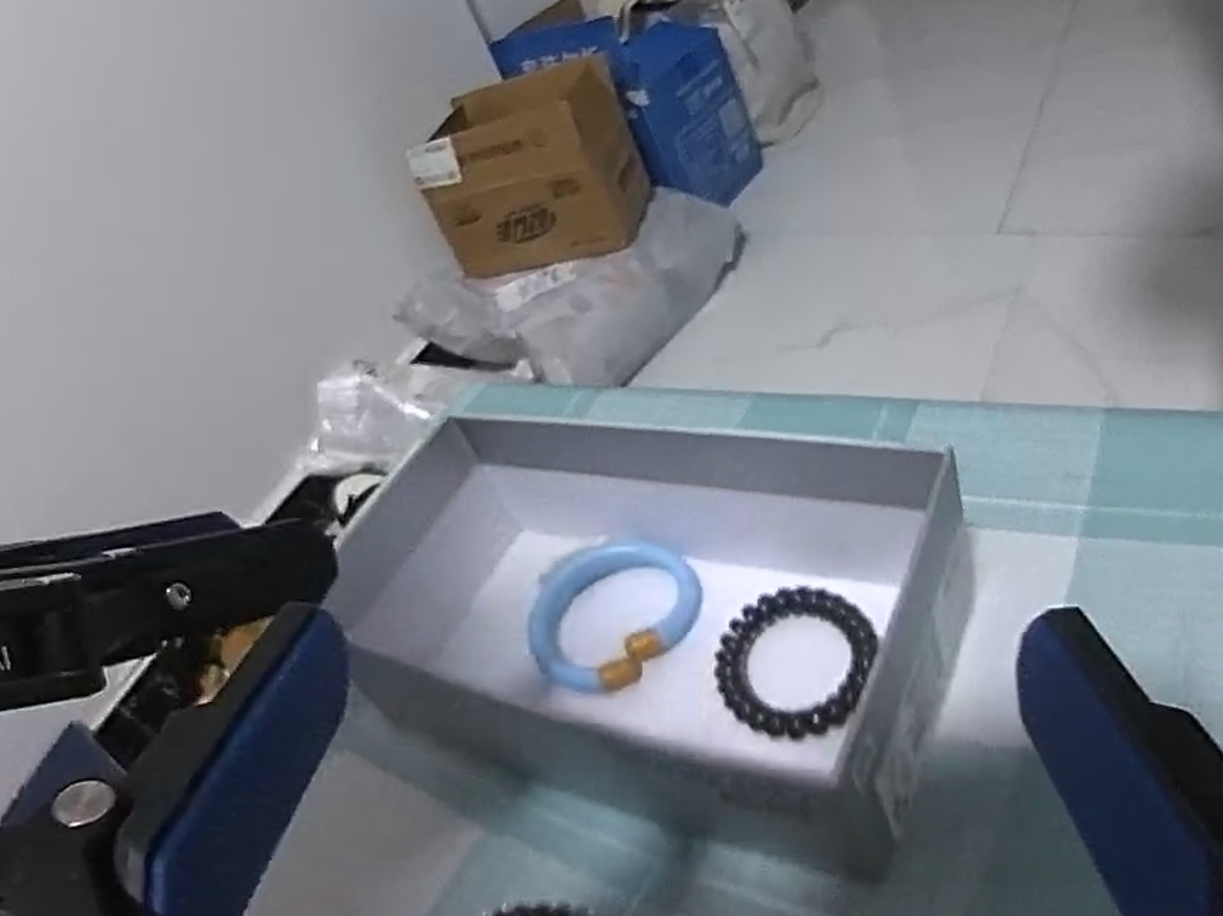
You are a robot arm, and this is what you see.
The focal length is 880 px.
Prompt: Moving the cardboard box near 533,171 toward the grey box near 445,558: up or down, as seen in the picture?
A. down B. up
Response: A.

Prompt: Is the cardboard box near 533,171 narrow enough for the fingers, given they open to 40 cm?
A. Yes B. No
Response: A.

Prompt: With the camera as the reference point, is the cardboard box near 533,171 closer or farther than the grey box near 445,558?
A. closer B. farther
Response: B.

